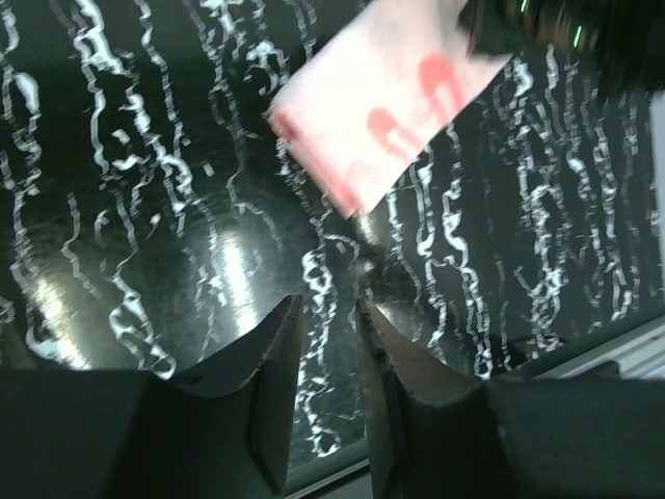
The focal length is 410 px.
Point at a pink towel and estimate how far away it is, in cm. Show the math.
Location: (356, 114)
Edge pixels: (334, 38), (432, 137)
Size in pixels = √((432 − 334)² + (137 − 38)²) = 139 px
True size ≈ 12.6 cm
Depth = focal length × true size ÷ size in pixels = 410 × 12.6 ÷ 139 = 37.2 cm
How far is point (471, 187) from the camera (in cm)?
45.9
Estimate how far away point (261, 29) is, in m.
0.353
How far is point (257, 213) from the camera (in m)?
0.360
